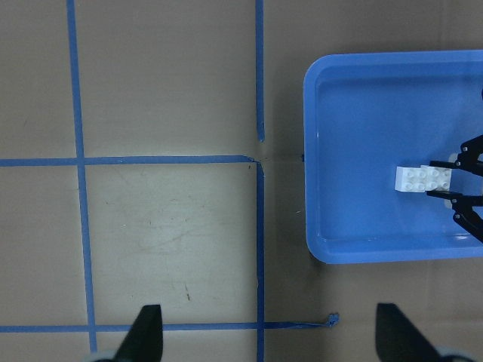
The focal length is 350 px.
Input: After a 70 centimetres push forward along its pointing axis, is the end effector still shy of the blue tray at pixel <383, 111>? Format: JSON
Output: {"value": false}
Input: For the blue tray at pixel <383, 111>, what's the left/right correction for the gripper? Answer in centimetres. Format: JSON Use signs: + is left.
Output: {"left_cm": -17.0}
